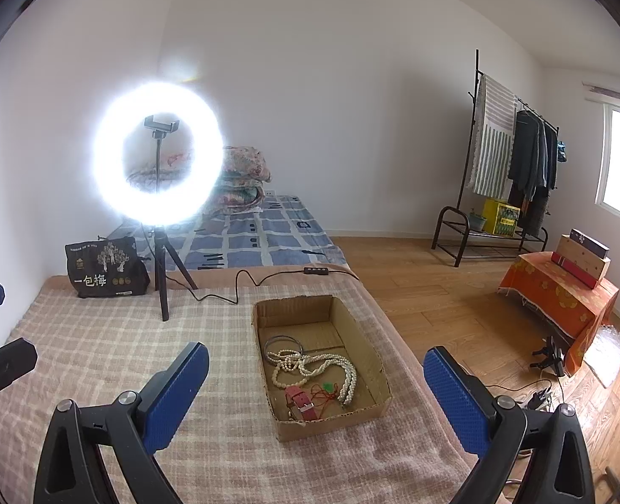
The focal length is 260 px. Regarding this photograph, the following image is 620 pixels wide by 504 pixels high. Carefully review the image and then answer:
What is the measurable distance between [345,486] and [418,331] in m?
0.914

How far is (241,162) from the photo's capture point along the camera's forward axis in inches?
44.74

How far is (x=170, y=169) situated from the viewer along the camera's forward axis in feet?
3.485

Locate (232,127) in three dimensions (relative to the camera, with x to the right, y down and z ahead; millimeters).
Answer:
(-500, -811, 1491)

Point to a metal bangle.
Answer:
[284,340]

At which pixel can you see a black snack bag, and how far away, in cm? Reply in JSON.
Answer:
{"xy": [104, 270], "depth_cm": 50.4}

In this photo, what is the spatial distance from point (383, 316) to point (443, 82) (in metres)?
2.059

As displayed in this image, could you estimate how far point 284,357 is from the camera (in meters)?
0.425

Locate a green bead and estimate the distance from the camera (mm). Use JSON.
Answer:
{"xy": [328, 386], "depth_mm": 370}

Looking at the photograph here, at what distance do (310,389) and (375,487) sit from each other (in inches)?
7.41

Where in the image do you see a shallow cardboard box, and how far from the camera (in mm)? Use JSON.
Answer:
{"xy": [367, 346], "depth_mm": 401}

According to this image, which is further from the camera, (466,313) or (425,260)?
(425,260)

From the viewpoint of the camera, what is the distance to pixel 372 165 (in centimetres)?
181.3

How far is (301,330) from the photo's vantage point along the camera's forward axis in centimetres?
49.9

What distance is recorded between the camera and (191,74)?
4.124 ft

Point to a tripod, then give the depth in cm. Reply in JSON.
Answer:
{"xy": [157, 155], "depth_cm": 41.4}

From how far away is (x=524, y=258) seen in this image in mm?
1168

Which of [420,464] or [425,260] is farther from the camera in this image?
[425,260]

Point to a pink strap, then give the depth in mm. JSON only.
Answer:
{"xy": [301, 404], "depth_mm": 289}

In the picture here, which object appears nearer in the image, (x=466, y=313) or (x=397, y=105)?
(x=466, y=313)

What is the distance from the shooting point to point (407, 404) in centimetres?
34.2

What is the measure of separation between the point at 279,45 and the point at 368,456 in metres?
1.967

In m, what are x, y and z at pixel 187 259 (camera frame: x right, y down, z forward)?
(-0.401, 0.020, 0.789)
